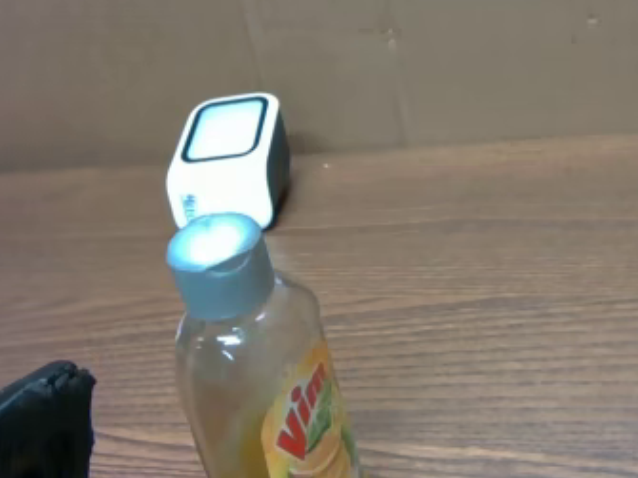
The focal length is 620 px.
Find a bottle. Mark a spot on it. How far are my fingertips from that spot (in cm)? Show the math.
Where the fingertips would meet: pixel (412, 397), depth ≈ 9.5 cm
Bottle: pixel (263, 410), depth ≈ 20.6 cm
Ahead = object depth − fingertip depth = 20.6 − 9.5 = 11.1 cm
Right of the fingertips ≈ -5.0 cm
Down from the fingertips ≈ 4.5 cm
Total distance = √(ahead² + right² + down²) = √(11.1² + (-5.0)² + 4.5²) = 13.0 cm
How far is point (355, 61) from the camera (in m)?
0.634
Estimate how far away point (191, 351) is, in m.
0.206
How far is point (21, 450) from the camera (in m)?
0.078
